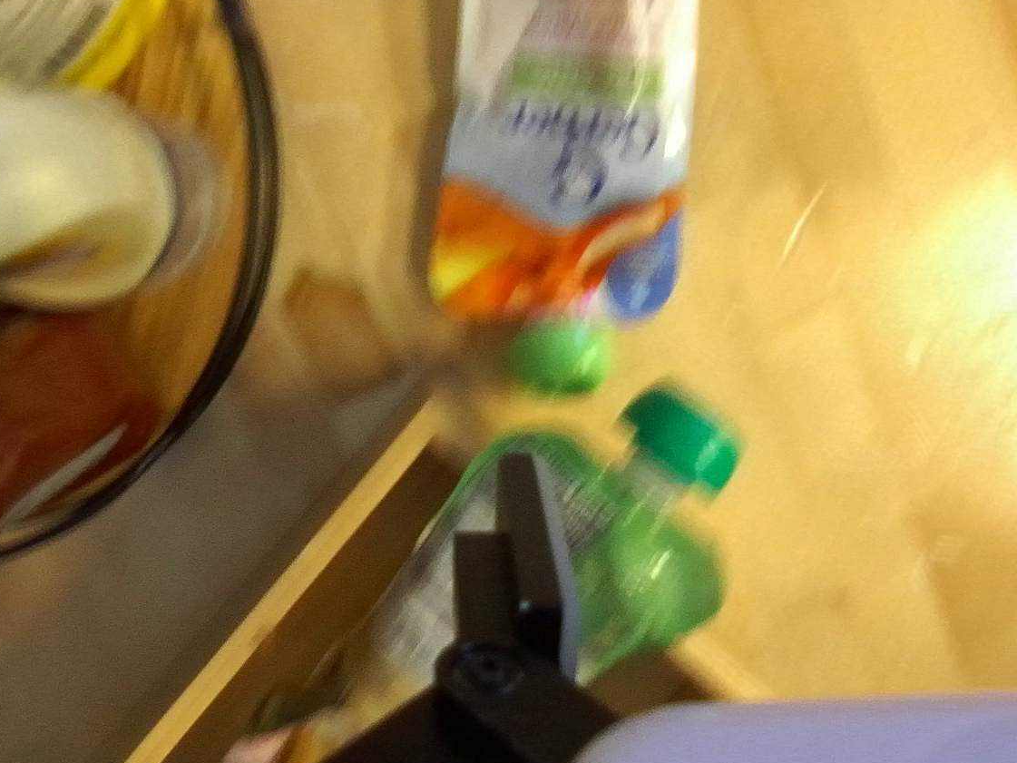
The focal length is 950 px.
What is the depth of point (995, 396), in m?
0.320
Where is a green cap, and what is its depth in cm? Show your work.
Location: (687, 442)
Endpoints: (632, 403), (731, 476)
Span in the image = sqrt((731 - 632)^2 + (476 - 403)^2) = 123 px
True span ≈ 3.1 cm
Distance = focal length * true span / span in the image = 950 * 3.1 / 123 = 23.9 cm
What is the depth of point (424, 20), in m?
0.299
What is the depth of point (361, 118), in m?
0.305
